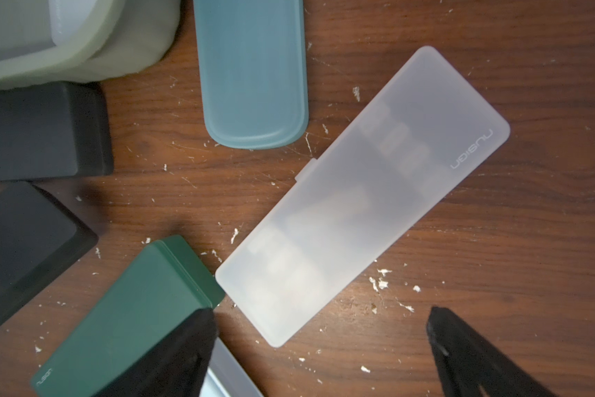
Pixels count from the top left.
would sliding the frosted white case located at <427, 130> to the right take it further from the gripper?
Yes.
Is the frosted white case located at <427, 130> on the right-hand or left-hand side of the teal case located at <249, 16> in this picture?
right
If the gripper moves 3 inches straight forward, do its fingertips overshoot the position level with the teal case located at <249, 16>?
No.
